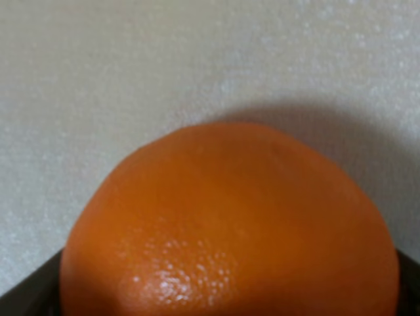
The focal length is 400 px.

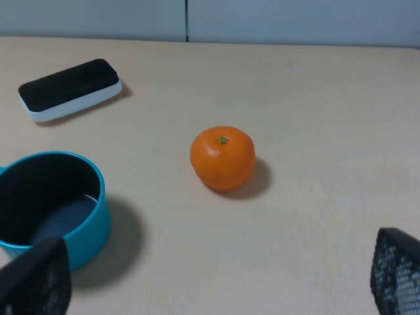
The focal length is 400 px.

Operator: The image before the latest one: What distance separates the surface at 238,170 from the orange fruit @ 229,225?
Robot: ~0.4 inches
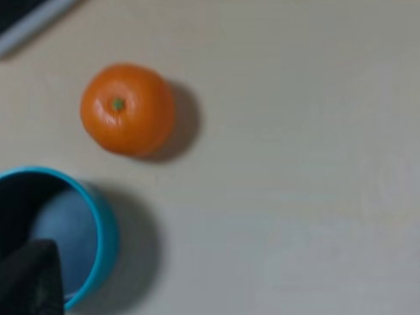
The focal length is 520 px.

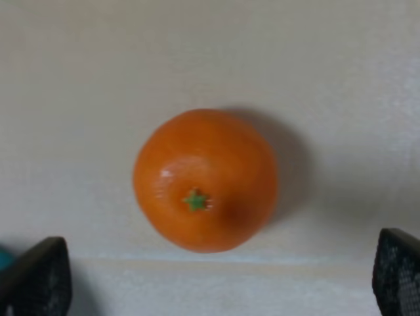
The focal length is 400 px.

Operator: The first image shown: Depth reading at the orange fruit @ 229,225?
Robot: ~2.8 inches
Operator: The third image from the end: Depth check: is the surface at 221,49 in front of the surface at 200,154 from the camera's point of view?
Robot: no
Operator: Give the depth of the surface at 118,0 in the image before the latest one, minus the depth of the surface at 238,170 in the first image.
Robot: 15.9 inches
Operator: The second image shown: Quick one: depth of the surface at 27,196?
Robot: ~16.8 inches
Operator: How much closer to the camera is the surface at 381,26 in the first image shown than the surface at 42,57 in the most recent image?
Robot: 5.6 inches
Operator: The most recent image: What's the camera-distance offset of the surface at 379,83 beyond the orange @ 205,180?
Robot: ~1.5 inches
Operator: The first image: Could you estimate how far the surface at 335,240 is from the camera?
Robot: ~2.9 inches
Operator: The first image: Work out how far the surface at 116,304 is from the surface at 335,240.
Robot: ~1.6 inches
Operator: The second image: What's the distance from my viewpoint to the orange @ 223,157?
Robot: ~17.0 inches
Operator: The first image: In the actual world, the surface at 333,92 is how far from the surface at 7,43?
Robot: ~3.6 inches
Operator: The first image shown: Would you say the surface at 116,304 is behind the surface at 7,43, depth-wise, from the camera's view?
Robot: no
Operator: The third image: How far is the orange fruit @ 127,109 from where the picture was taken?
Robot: ~16.0 inches
